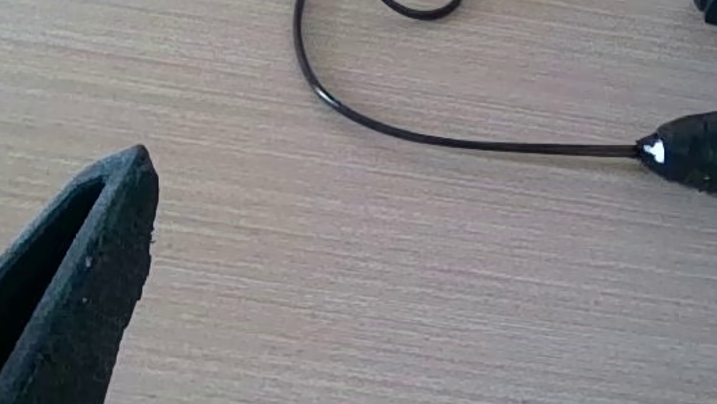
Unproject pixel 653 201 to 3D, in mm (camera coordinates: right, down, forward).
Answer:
(124, 0, 358)

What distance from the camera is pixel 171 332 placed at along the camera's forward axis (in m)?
0.31

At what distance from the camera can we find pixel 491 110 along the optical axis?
37.8cm

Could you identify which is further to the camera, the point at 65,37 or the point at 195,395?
the point at 65,37

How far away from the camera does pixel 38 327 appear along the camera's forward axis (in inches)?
3.38

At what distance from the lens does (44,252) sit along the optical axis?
3.81 inches

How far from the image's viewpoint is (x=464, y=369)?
12.29 inches

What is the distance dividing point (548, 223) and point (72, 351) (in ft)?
0.91

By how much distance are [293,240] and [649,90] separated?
0.18 m

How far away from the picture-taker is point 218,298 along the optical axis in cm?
32.2

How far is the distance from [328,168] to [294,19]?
3.13 inches

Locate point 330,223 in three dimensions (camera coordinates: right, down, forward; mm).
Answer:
(-10, 8, 342)

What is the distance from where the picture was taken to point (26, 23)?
1.266 ft

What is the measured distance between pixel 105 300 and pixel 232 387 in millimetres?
210

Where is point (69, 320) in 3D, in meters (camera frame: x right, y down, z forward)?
(-0.029, 0.012, 0.091)

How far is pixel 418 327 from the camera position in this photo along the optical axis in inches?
12.60

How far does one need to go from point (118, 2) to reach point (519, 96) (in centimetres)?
18.3

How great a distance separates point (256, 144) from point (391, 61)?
73 mm

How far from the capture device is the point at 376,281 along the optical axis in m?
0.33
